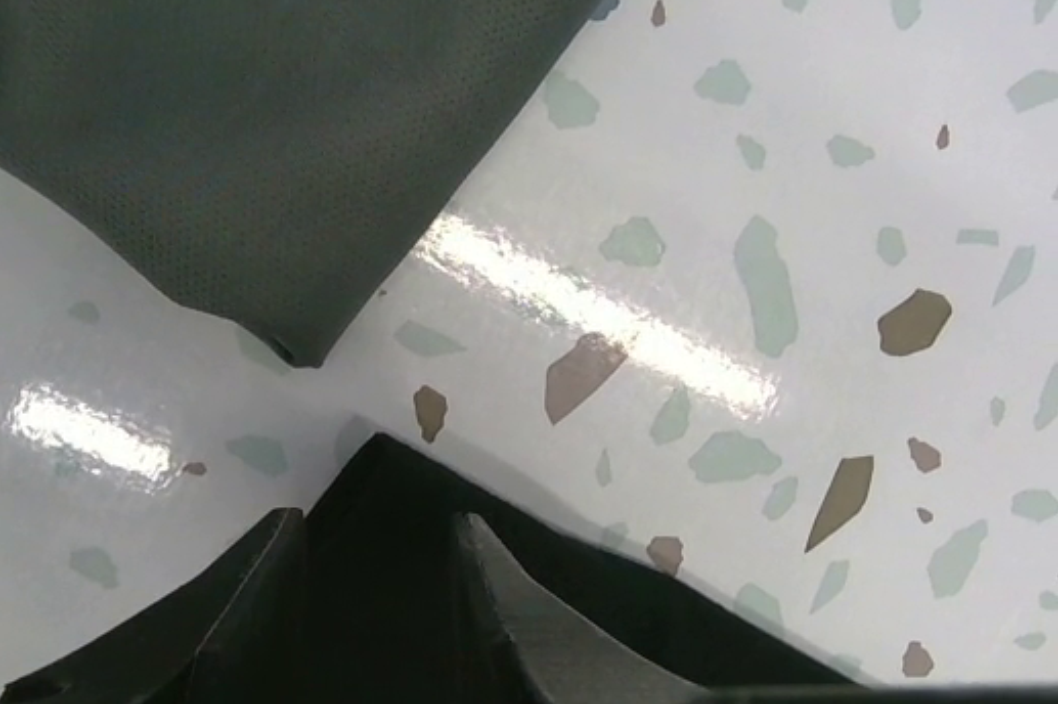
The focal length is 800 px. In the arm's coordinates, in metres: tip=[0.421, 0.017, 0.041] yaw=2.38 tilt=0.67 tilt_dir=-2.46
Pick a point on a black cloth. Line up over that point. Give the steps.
Black cloth: pixel (254, 86)
Going straight down, the gripper lands at: (369, 488)
Offset right in the image ~ -0.021 m
Offset up in the image ~ 0.078 m
Image right, in the arm's axes = (cos(yaw), sin(yaw)) = (cos(2.38), sin(2.38)) = (-0.724, 0.690)
Image up, in the arm's axes = (-sin(yaw), cos(yaw)) = (-0.690, -0.724)
Move = offset right * image right + offset up * image up = -0.021 * (-0.724, 0.690) + 0.078 * (-0.690, -0.724) = (-0.039, -0.071) m
Target = tip + move = (0.421, 0.017) + (-0.039, -0.071) = (0.382, -0.054) m
Length of the move = sqrt((-0.039)**2 + (-0.071)**2) = 0.081 m
Lined up before the move (within 0.02 m)? 0.081 >= 0.02, so no
